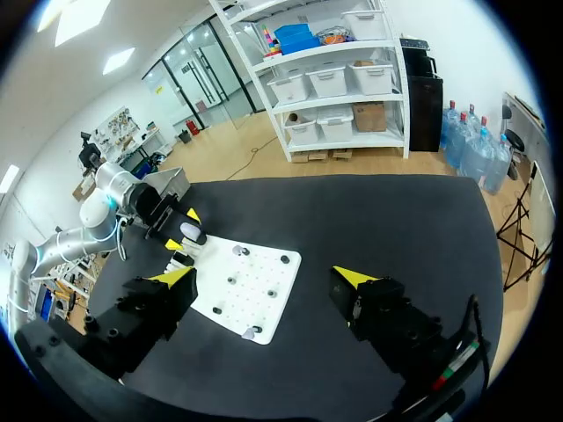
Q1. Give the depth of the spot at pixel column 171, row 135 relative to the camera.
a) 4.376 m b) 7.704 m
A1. a)

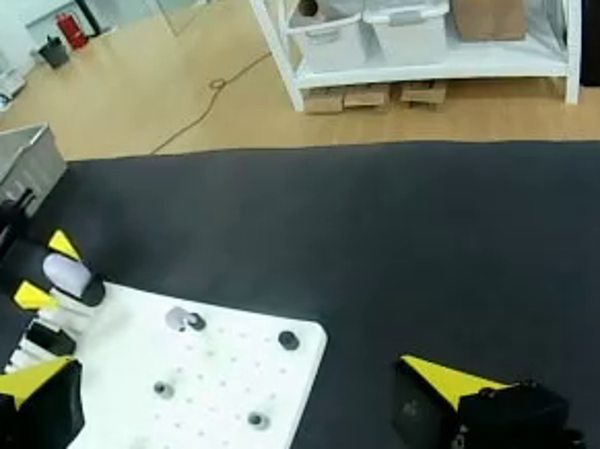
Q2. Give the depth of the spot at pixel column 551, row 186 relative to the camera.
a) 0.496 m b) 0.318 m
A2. b)

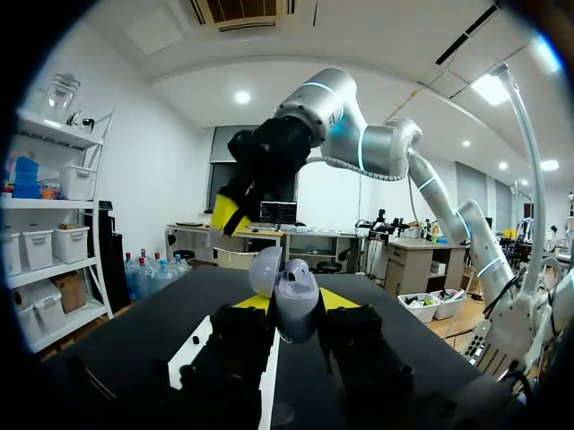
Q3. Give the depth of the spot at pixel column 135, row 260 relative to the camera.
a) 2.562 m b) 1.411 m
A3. b)

